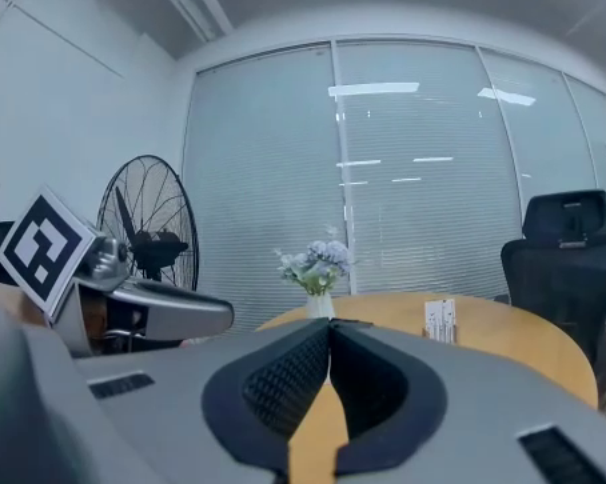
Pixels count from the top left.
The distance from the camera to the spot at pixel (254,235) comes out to 1158 mm.
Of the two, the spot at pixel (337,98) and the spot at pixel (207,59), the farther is the spot at pixel (207,59).
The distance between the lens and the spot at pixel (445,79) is 850 mm.
